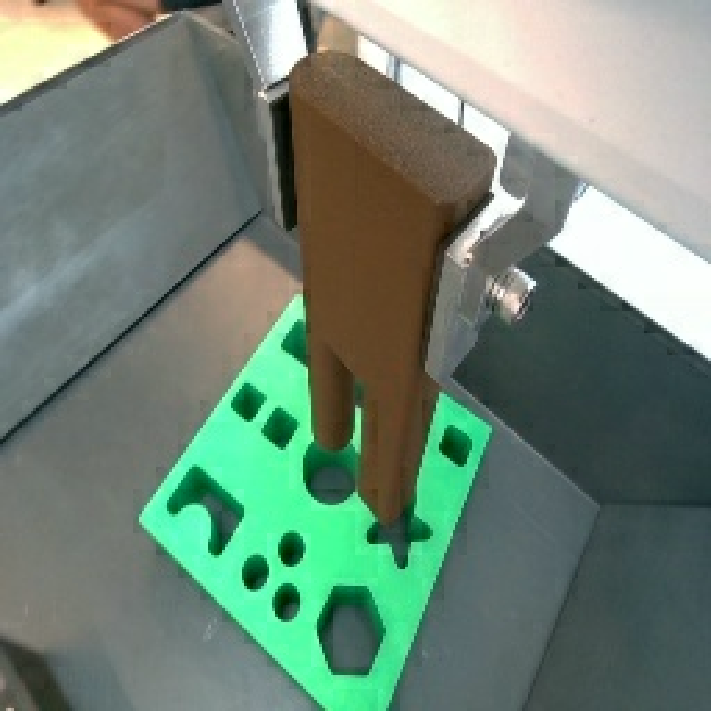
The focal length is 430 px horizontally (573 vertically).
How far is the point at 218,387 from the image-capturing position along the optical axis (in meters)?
0.481

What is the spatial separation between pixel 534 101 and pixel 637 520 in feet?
1.400

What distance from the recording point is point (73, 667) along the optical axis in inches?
14.10

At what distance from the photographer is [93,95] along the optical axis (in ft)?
1.621

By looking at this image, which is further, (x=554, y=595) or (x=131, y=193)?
(x=131, y=193)

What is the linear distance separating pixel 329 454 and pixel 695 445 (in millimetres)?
315

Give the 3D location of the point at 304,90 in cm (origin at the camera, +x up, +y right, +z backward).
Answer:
(5.6, -1.2, -12.1)

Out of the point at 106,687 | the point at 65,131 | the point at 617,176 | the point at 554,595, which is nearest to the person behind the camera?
the point at 617,176

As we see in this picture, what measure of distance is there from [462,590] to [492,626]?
0.033 metres

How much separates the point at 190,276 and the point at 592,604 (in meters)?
0.508

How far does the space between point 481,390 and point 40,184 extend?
508mm

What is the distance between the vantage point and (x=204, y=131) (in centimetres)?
56.4

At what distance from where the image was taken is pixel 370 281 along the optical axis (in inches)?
5.23

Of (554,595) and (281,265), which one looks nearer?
(554,595)

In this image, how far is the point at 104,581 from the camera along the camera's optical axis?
0.388 meters

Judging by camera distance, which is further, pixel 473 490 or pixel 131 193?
pixel 131 193

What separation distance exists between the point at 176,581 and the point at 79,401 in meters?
0.196

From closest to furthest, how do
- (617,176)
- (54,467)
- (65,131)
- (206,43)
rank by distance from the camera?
(617,176)
(54,467)
(65,131)
(206,43)

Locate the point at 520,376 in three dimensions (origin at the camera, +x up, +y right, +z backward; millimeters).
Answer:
(-16, 177, -442)

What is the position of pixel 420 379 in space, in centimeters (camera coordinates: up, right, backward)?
(-0.6, 2.4, -14.1)

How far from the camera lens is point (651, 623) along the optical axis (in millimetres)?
333

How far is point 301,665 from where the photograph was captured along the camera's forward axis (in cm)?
32.0

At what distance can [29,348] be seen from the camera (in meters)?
0.453
